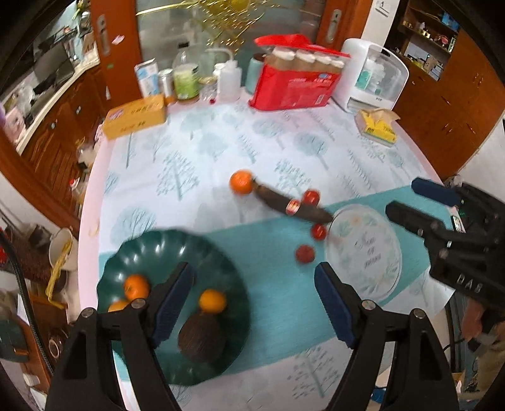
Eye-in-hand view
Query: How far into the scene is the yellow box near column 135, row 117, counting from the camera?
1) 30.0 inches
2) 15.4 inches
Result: 2
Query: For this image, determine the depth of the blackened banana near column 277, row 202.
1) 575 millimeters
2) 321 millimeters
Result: 2
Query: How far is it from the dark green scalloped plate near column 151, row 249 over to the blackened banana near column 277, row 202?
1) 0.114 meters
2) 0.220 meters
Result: 2
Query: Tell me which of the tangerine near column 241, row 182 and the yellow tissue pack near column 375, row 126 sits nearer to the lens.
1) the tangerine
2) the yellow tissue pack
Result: 1
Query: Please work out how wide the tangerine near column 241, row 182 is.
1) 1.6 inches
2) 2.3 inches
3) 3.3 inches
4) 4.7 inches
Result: 1
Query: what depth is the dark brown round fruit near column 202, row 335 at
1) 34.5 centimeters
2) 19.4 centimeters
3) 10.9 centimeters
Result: 2
